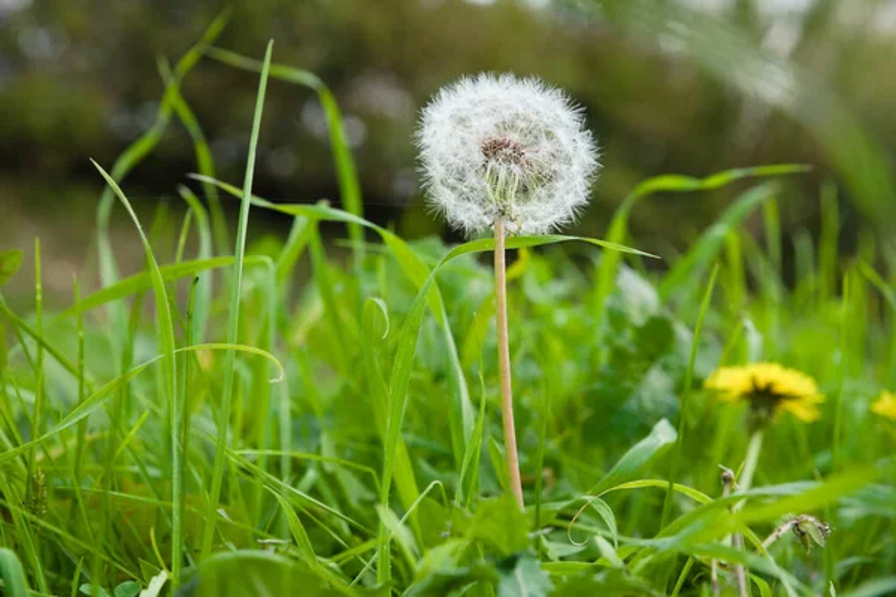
I need to know if the yellow dandelion flower near (768,390) is closer than 0.3m to the camera. Yes or no?
Answer: No
Give me the depth of the curved grass blade near (233,318). In meters, please. A rough figure will do. Leave out the unit.
Answer: 0.31
Determine the distance from the white dandelion puff near (505,154) to the dandelion stem near (506,360). In meters, please. A rough figure will do. Leave out the unit.
Answer: 0.05
Compare the green leaf near (636,457) with the white dandelion puff: which one is closer to the camera?
Answer: white dandelion puff
What is the true 3D distance from the yellow dandelion flower near (768,390) to the green leaf near (636,457) in meters? A rough figure will do. Leave out the unit.
Answer: 0.08
Depth reading at the spot at pixel (547,126) in meters? A rough figure will do. Leave out the unit.
Answer: 0.31
Depth estimate for the spot at pixel (480,161), please. In meters, please. A rough figure will do. Leave out the unit.
Answer: 0.30
At what distance from the camera does the dandelion stem near (506,360) appear in meters? A rough figure will do. Leave out the unit.
Answer: 0.29
